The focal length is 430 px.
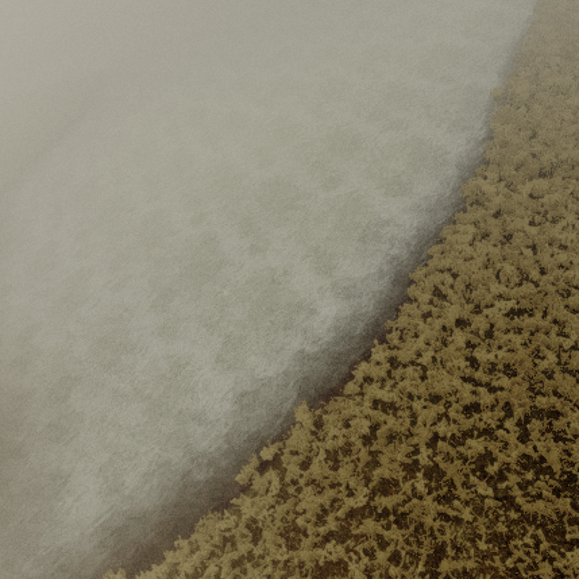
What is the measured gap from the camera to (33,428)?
16362 millimetres

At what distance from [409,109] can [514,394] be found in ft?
58.3

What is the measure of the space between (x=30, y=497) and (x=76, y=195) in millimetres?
21481

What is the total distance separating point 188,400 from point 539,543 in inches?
414

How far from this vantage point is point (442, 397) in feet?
38.4

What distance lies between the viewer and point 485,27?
26.9 meters

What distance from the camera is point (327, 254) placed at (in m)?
17.5

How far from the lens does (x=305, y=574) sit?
33.4 feet

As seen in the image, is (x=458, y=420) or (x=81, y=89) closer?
(x=458, y=420)

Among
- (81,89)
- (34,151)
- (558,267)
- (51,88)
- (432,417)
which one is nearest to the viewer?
(432,417)

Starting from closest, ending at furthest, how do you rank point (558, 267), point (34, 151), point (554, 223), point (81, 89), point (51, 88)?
point (558, 267)
point (554, 223)
point (34, 151)
point (81, 89)
point (51, 88)

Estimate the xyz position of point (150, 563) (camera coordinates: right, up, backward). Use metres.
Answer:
(-3.53, -6.96, -11.59)

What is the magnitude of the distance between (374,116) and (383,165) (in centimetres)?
530

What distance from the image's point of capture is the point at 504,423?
10408mm

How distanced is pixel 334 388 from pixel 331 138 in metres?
16.0

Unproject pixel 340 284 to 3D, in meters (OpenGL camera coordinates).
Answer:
(1.94, 0.25, -16.04)

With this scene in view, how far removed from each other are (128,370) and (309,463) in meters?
8.43

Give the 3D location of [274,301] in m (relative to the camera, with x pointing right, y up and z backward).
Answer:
(-0.54, -0.41, -16.75)

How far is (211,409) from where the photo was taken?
14312 mm

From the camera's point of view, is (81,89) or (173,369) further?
(81,89)

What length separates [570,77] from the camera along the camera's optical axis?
18656 millimetres

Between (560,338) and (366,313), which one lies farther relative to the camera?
(366,313)
